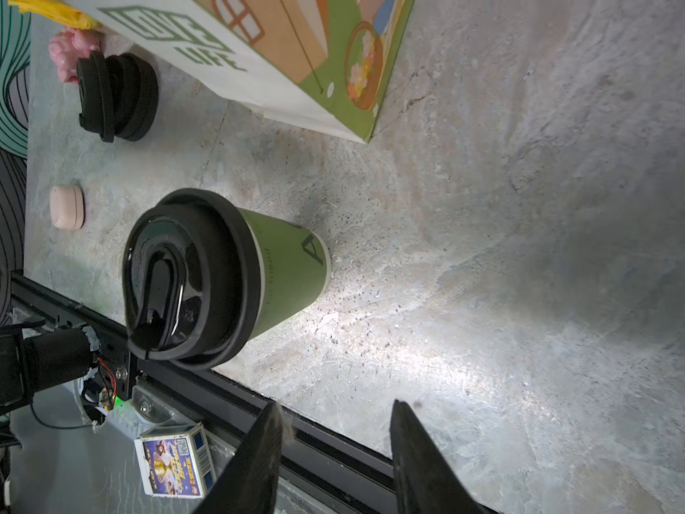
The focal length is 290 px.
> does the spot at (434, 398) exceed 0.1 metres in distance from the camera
yep
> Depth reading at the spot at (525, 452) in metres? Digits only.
0.182
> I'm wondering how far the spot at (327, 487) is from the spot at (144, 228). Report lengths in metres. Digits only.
0.236
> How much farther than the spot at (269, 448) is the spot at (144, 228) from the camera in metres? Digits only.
0.064
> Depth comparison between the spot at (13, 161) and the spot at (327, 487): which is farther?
spot at (13, 161)
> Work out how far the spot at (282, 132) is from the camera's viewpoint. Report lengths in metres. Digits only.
0.252
